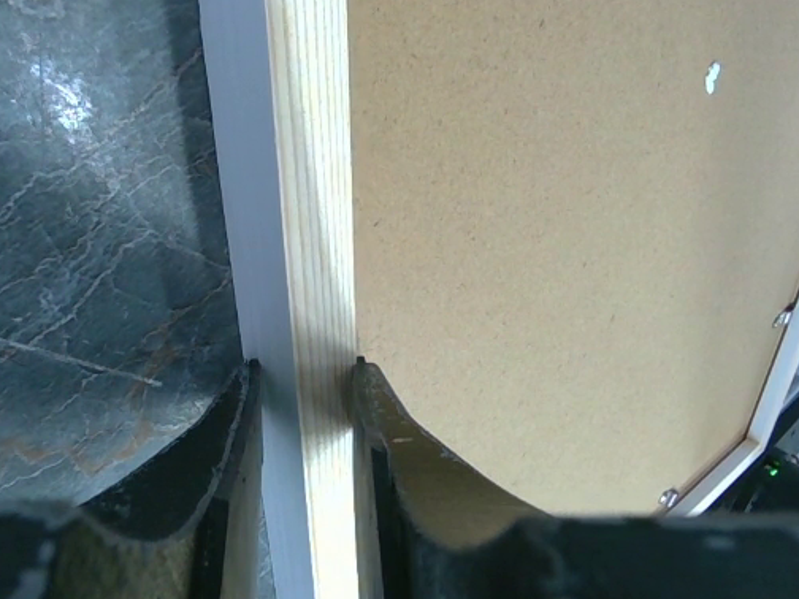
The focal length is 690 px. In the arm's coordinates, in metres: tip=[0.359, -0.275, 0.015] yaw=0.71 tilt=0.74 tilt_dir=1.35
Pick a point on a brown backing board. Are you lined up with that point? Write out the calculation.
Brown backing board: pixel (593, 203)
Going straight down, the gripper lands at: (288, 358)
Gap right in the picture: about 0.104 m
Gap up in the picture: about 0.016 m
Picture right, in the arm's axes = (cos(yaw), sin(yaw)) = (cos(0.71), sin(0.71)) = (0.758, 0.652)
Picture up, in the arm's axes = (-sin(yaw), cos(yaw)) = (-0.652, 0.758)
Move = gap right * picture right + gap up * picture up = 0.104 * (0.758, 0.652) + 0.016 * (-0.652, 0.758) = (0.068, 0.080) m
New position = tip + move = (0.359, -0.275) + (0.068, 0.080) = (0.427, -0.195) m
Distance to move = sqrt(0.068^2 + 0.080^2) = 0.105 m
Lined up (within 0.02 m)? 0.105 >= 0.02, so no
